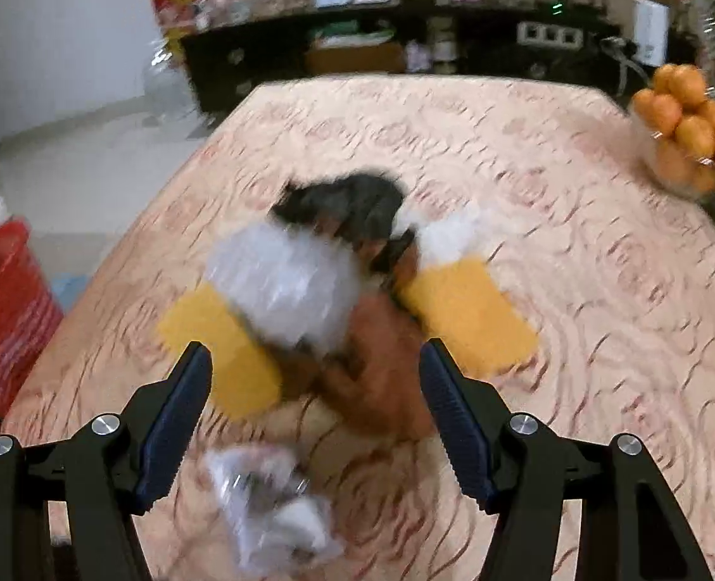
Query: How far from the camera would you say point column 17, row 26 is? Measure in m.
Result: ~1.417 m
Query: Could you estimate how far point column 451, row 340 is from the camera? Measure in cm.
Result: ~21.2 cm
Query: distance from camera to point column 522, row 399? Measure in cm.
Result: ~21.7 cm
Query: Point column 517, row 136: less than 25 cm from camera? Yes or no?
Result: no
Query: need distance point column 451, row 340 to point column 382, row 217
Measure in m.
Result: ~0.078 m
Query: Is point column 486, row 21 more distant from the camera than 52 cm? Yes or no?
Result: yes
